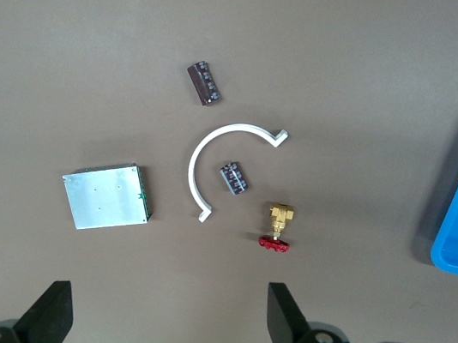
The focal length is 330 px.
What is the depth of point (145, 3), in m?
0.500
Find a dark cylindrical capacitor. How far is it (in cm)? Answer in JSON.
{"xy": [200, 73], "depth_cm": 49.3}
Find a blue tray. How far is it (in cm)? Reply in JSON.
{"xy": [448, 244], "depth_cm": 53.9}
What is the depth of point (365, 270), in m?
0.570
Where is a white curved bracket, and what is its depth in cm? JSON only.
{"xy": [274, 141], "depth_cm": 50.8}
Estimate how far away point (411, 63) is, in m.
0.479
